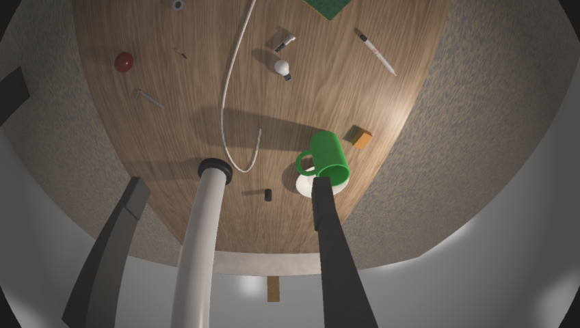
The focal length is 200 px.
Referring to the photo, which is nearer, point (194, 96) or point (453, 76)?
point (194, 96)

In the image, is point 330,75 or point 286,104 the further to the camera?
point 286,104

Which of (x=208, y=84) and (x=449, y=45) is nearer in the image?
(x=208, y=84)

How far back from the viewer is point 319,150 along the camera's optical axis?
1.236 feet

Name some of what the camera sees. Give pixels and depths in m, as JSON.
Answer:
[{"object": "mug", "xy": [325, 158], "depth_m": 0.354}, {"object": "nut", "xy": [181, 7], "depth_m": 0.199}, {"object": "pencil", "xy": [377, 54], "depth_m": 0.278}, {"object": "bulb", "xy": [283, 69], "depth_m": 0.285}, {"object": "ball", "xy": [124, 62], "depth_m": 0.220}, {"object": "hex key", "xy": [149, 98], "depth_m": 0.307}]

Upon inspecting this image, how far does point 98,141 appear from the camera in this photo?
41.21 inches

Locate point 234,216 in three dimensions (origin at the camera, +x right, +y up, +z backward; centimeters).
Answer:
(-19.2, -18.5, -64.7)

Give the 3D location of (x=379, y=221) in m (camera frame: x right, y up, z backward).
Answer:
(1.108, -0.712, -2.165)

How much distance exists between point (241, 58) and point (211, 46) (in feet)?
0.181

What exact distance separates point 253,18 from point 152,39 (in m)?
0.185

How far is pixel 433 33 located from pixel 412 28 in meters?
0.053

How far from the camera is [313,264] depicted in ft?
3.046

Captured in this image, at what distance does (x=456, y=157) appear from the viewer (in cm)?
141.1

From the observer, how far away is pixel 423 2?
20.1 cm

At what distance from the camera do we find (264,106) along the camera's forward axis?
358 mm

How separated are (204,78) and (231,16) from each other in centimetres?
12.1

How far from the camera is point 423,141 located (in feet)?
4.104

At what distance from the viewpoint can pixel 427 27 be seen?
0.770 ft
